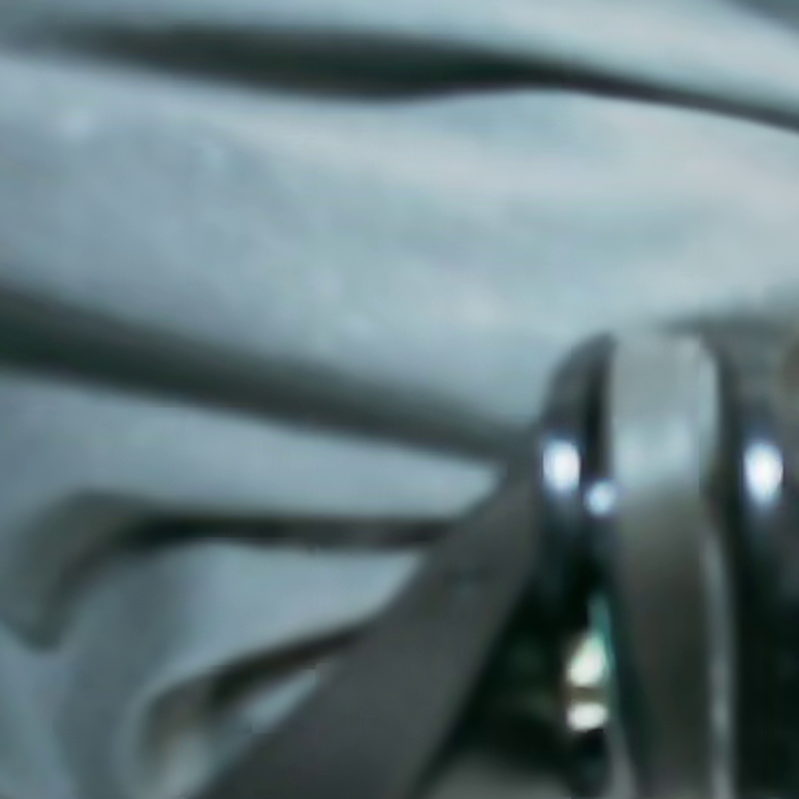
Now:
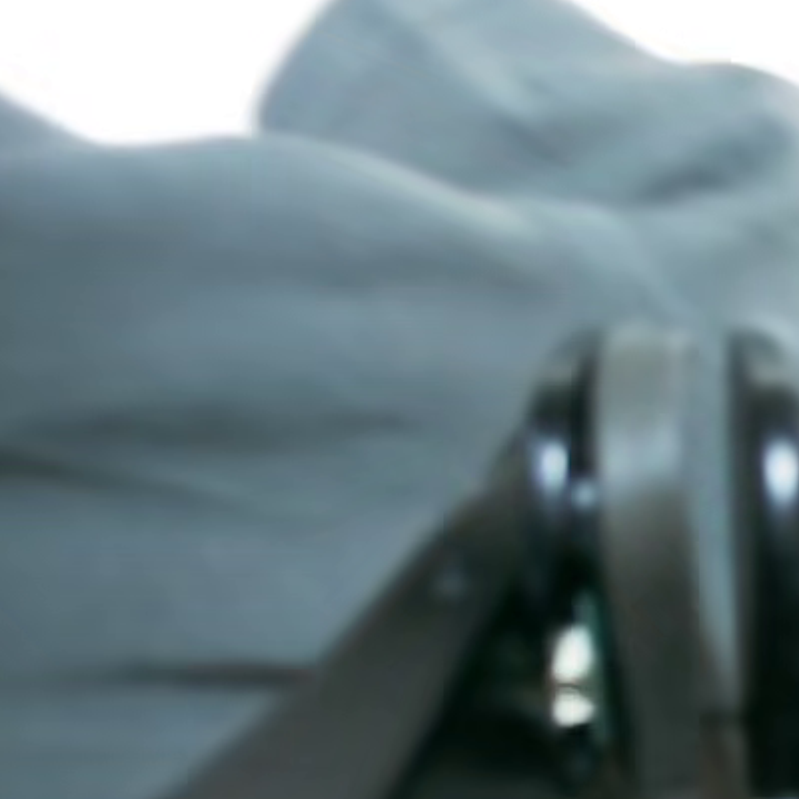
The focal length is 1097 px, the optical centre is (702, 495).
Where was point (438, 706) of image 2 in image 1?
on the gripper
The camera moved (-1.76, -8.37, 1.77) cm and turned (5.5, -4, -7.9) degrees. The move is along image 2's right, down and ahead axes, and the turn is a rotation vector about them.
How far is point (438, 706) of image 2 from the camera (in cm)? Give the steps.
Match in image 1: it moves with the camera, so can't triangulate
Depth ~ 7.1 cm
